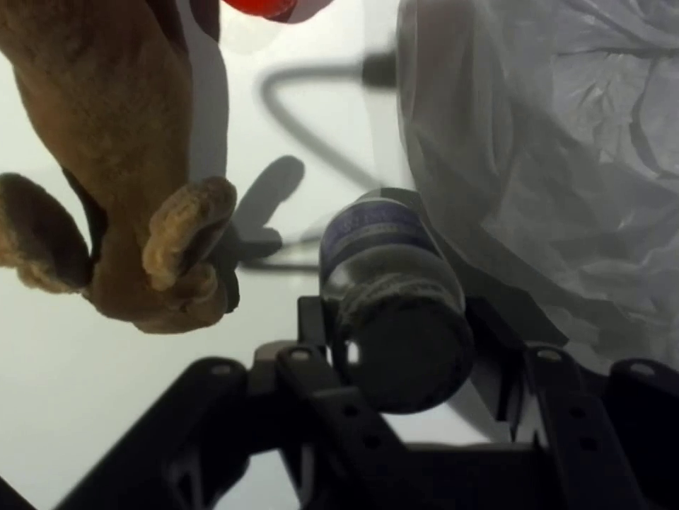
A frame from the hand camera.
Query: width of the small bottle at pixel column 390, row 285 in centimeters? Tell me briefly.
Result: The small bottle at pixel column 390, row 285: about 4.1 cm.
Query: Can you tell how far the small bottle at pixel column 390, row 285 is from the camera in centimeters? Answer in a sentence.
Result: I'd estimate 14.5 cm.
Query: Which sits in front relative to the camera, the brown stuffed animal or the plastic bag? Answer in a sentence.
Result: The brown stuffed animal is nearer the lens.
